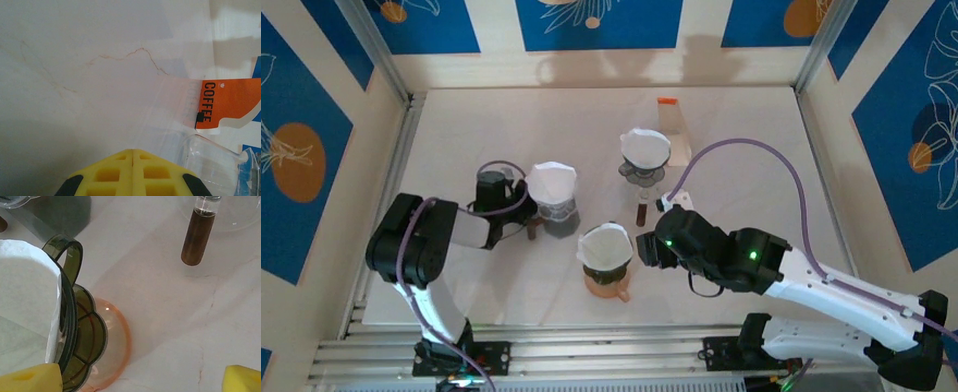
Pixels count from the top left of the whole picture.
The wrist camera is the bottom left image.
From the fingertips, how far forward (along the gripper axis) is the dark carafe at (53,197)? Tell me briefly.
Roughly 22.5 centimeters.
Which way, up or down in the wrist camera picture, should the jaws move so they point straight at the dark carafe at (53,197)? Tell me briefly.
Up, in the image.
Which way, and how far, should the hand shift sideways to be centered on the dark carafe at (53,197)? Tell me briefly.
Just about 9.6 centimeters to the left.
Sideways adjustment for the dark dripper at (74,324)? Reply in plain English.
3.6 centimeters to the left to line up with the dark dripper at (74,324).
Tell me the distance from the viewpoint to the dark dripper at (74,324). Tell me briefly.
Approximately 14.2 centimeters.
